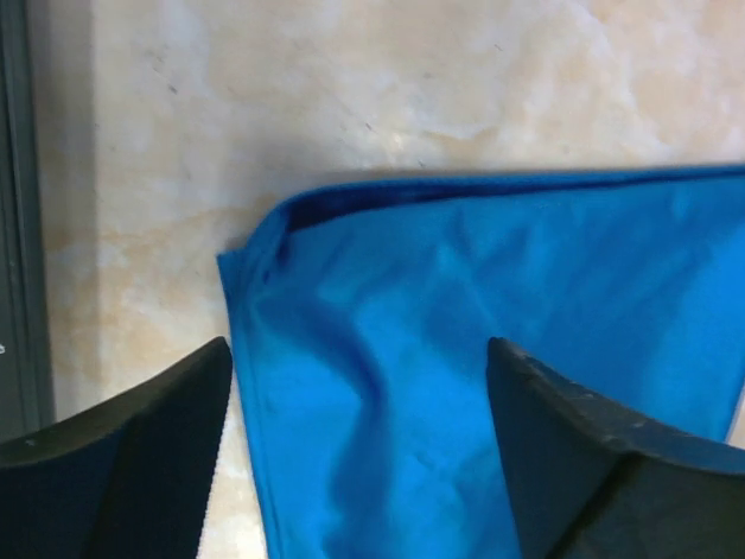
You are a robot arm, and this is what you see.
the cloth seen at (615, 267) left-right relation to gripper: Right.
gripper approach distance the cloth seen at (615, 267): 2.5 inches.
